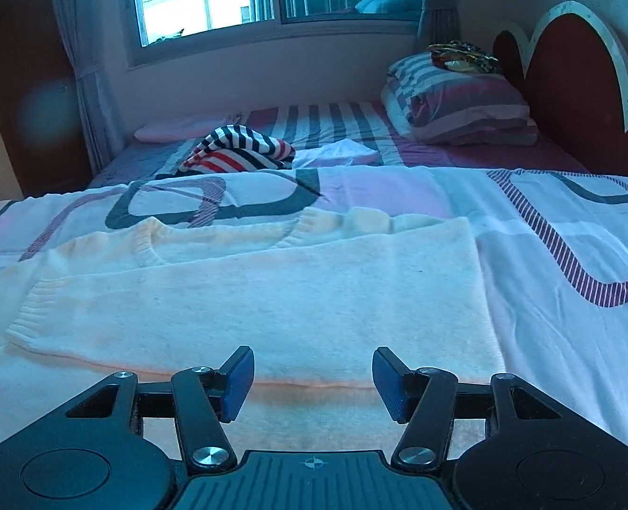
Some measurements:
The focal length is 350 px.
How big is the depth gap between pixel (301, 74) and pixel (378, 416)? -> 148.2 centimetres
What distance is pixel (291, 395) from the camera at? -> 17.1 centimetres
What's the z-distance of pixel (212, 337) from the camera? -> 20.6 centimetres
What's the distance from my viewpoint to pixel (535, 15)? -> 107.6 centimetres
